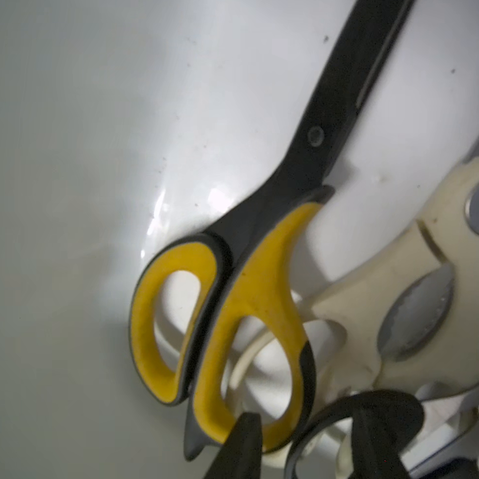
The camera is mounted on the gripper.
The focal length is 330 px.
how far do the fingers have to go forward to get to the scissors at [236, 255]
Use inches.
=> 1.1 in
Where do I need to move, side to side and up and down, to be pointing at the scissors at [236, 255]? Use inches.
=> Left 0.7 in and up 1.6 in
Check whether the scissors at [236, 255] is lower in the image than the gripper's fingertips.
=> No
